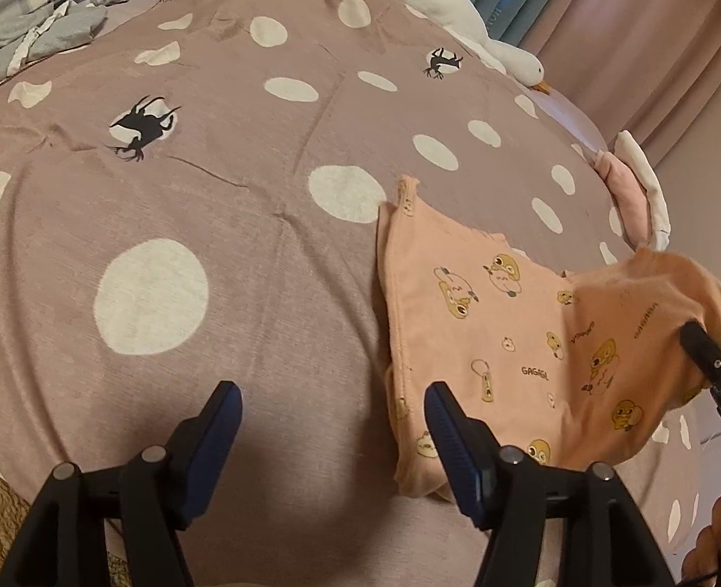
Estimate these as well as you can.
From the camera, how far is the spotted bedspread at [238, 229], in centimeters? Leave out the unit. 20.5
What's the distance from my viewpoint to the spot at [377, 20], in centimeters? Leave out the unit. 48.3
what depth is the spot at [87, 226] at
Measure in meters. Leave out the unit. 0.157
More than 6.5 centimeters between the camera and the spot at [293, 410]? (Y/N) Y
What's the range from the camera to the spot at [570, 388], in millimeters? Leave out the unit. 236
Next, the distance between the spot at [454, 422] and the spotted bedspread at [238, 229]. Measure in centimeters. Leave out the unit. 17.5
